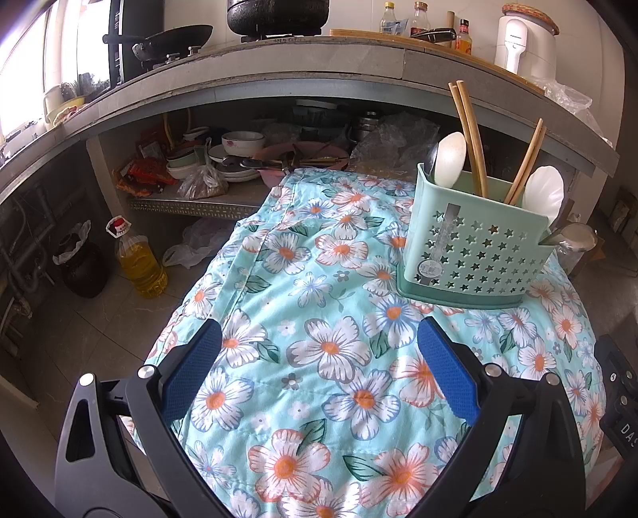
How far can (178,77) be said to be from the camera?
0.337 meters

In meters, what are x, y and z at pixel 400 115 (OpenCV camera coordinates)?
(0.201, -0.347, 0.522)

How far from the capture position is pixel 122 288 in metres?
0.832

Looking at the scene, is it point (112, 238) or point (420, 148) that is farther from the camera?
point (112, 238)

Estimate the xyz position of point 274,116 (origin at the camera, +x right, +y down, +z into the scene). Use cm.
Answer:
(-17.1, -51.1, 80.0)

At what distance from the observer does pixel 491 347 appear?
0.677 feet

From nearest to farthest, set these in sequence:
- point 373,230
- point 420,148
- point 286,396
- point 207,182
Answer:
point 286,396 < point 373,230 < point 420,148 < point 207,182

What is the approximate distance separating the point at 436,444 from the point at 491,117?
19.76 inches

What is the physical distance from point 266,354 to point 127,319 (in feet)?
2.980

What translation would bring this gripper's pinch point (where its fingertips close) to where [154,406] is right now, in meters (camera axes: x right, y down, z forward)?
(-0.046, 0.008, -0.084)

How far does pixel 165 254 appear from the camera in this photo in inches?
37.63

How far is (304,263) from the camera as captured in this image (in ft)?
0.979

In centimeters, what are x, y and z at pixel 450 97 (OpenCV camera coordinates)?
(22.9, -27.5, 32.2)

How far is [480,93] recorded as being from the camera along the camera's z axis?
10.76 inches

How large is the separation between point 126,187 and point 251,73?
67.8 centimetres

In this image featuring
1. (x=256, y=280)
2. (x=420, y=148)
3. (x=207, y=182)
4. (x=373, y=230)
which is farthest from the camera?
(x=207, y=182)

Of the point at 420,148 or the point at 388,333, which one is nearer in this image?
the point at 388,333

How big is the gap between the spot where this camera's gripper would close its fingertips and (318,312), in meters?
0.122

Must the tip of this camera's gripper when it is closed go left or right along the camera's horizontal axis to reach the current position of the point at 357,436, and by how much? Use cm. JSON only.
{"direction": "right", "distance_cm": 3.0}

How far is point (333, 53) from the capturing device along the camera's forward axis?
11.45 inches

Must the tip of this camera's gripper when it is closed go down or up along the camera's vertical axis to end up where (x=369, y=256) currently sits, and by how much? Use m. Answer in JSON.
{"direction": "up", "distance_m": 0.032}

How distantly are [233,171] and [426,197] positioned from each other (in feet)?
2.139

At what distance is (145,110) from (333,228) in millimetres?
574

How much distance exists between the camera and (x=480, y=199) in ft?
0.562

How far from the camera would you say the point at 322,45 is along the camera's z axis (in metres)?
0.284

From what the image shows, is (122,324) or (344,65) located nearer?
(344,65)

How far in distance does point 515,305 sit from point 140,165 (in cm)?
112.4
